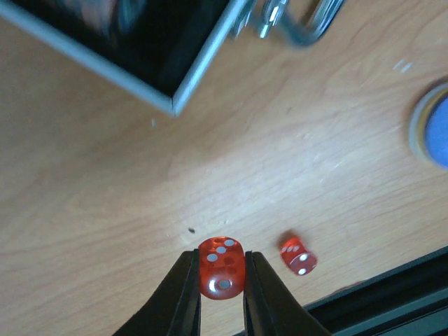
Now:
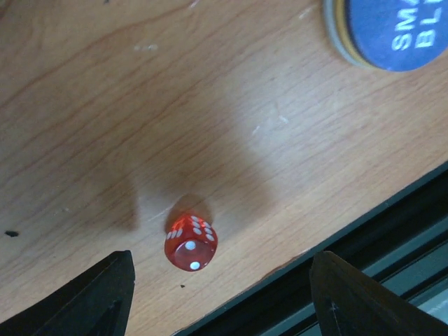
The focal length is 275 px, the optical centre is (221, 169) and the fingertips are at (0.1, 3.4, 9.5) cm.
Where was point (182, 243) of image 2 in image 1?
[299, 255]
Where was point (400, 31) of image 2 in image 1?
out of view
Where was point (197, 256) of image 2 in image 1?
[306, 265]
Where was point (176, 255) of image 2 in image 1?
[291, 262]
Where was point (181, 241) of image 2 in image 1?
[299, 253]
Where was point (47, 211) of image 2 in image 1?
[215, 221]
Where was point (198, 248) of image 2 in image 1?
[308, 260]
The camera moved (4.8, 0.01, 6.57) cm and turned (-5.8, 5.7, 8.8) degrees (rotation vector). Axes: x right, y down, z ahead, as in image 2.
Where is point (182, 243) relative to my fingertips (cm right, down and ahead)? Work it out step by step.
Same point in image 1: (299, 255)
Lens distortion: small
With the camera's turn undone = (299, 255) rotated by (5.8, -5.7, -8.8) degrees = (278, 214)
Shift in x = 278 − 182 = 96 px
Pixels from centre = 278 − 221 = 57 px
Depth = (focal length × move right − pixels from centre × move ahead) / shift = (275 × 4.8 − 57 × 6.57) / 96 = (1320 − 374.49) / 96 = 945.51 / 96 = 9.8 cm
Right of the camera = (x − centre x) × depth / focal length = (182 − 221) × 9.8 / 275 = -1.4 cm
Down from the camera = (y − centre y) × depth / focal length = (243 − 169) × 9.8 / 275 = 2.6 cm
From the fingertips = (right, down, depth) − fingertips = (-1.4, 2.6, 9.8) − (0.1, 3.4, 9.5) = (-1.5, -0.8, 0.3) cm
Would closing now pinch that exact spot? maybe
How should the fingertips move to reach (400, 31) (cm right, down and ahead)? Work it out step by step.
Same point in image 1: out of view, so can't triangulate
Depth by eye ≈ 8.9 cm
Right of the camera = (x − centre x) × depth / focal length = (400 − 221) × 8.9 / 275 = 5.8 cm
Down from the camera = (y − centre y) × depth / focal length = (31 − 169) × 8.9 / 275 = -4.5 cm
From the fingertips = (right, down, depth) − fingertips = (5.8, -4.5, 8.9) − (0.1, 3.4, 9.5) = (5.7, -7.9, -0.6) cm
Would closing now pinch that exact spot? no
